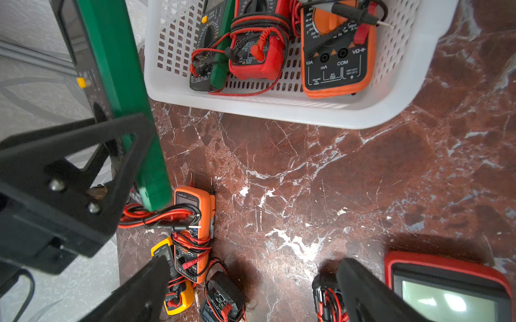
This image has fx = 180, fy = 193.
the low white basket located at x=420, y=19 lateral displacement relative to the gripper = right by 11.0 centimeters
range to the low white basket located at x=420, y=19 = 11.9 centimeters
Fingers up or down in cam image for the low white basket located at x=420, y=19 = up
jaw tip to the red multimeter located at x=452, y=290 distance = 20.8 centimeters
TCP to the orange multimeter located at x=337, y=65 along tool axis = 16.6 centimeters
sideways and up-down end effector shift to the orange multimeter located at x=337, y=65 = right by 9.5 centimeters and up by 8.8 centimeters
